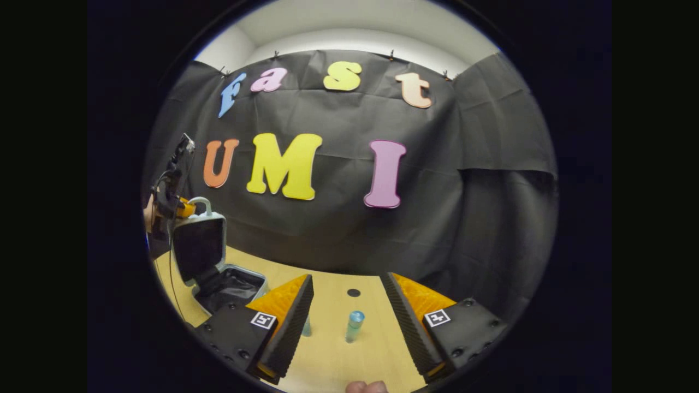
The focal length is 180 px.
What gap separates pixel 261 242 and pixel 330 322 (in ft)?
1.796

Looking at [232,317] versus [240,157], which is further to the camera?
[240,157]

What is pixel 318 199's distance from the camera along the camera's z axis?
765 millimetres

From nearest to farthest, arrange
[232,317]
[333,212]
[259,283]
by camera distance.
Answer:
1. [232,317]
2. [259,283]
3. [333,212]

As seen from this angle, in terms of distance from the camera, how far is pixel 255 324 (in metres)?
0.062

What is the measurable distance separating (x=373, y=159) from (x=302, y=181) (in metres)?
0.324

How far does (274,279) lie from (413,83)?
1.280 meters

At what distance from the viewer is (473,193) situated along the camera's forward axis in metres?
0.719

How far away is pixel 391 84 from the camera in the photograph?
651 millimetres

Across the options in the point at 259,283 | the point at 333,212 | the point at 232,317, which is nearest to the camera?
the point at 232,317

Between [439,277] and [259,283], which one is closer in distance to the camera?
[259,283]

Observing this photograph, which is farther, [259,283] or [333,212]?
[333,212]

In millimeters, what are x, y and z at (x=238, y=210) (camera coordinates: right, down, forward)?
(-530, -16, 768)

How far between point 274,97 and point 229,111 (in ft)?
0.957

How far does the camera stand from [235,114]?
0.669 m

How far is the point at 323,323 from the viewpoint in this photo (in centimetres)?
47.8

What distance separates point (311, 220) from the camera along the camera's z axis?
78.0 centimetres

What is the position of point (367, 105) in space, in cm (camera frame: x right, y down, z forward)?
(9.3, -55.9, 67.8)

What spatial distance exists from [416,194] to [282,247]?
687mm

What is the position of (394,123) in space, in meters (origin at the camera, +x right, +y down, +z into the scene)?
(0.211, -0.460, 0.695)

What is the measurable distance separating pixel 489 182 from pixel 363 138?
620 millimetres

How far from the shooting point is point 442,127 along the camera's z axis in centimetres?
70.8

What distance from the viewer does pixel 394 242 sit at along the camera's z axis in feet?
2.643
